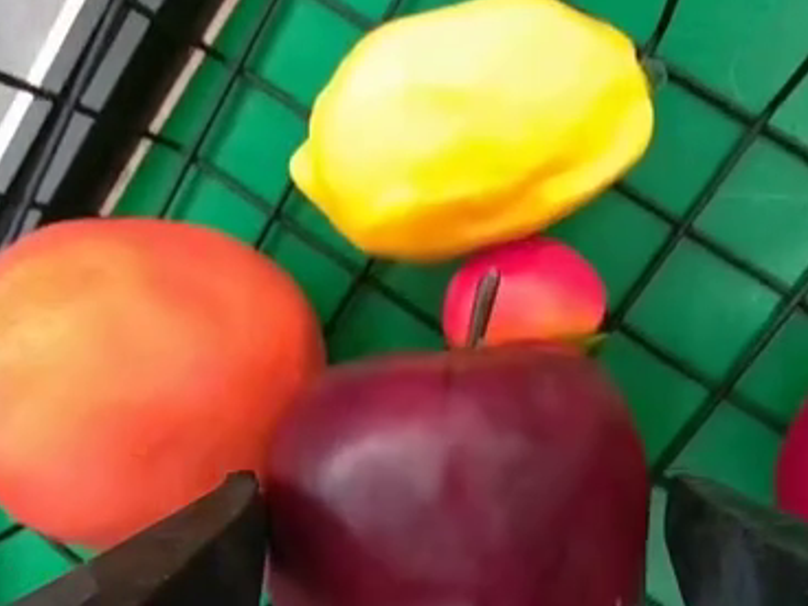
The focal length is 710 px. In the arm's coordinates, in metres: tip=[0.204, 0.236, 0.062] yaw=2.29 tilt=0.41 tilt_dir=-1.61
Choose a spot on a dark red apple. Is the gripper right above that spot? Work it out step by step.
Dark red apple: at (455, 530)
Going straight down, the gripper lands at: (471, 504)
Gap right in the image ≈ 0.003 m
Gap up in the image ≈ 0.002 m
Image right, in the arm's axes = (cos(yaw), sin(yaw)) = (cos(2.29), sin(2.29)) = (-0.659, 0.752)
Image up, in the arm's axes = (-sin(yaw), cos(yaw)) = (-0.752, -0.659)
Move = gap right × image right + gap up × image up = 0.003 × (-0.659, 0.752) + 0.002 × (-0.752, -0.659) = (-0.003, 0.001) m
New position = tip + move = (0.204, 0.236) + (-0.003, 0.001) = (0.201, 0.237) m
Distance to move = √((-0.003)² + 0.001²) = 0.003 m
Lined up (within 0.02 m)? 0.003 < 0.02, so yes
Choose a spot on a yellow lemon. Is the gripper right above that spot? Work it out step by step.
Yellow lemon: at (477, 115)
Going straight down, the gripper lands at: (471, 504)
Gap right in the image ≈ -0.002 m
Gap up in the image ≈ 0.063 m
Image right, in the arm's axes = (cos(yaw), sin(yaw)) = (cos(2.29), sin(2.29)) = (-0.659, 0.752)
Image up, in the arm's axes = (-sin(yaw), cos(yaw)) = (-0.752, -0.659)
Move = gap right × image right + gap up × image up = -0.002 × (-0.659, 0.752) + 0.063 × (-0.752, -0.659) = (-0.046, -0.043) m
New position = tip + move = (0.204, 0.236) + (-0.046, -0.043) = (0.158, 0.193) m
Distance to move = √((-0.046)² + (-0.043)²) = 0.063 m
Lined up (within 0.02 m)? 0.063 ≥ 0.02, so no
